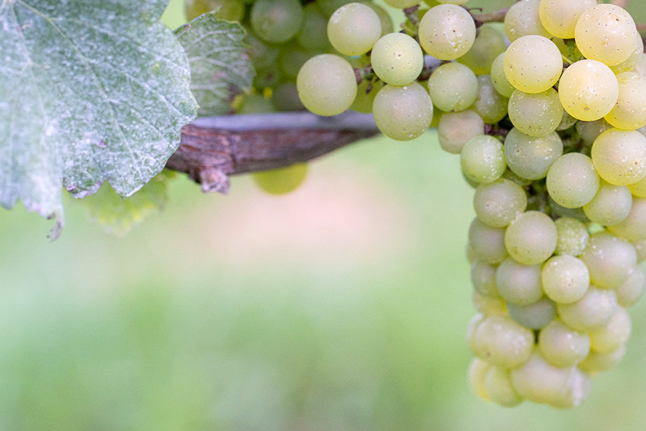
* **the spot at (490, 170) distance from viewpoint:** 25 cm
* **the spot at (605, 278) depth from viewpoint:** 26 cm
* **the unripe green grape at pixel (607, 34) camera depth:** 23 cm
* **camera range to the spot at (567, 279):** 25 cm
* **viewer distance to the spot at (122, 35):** 23 cm
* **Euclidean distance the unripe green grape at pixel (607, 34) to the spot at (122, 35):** 10 cm
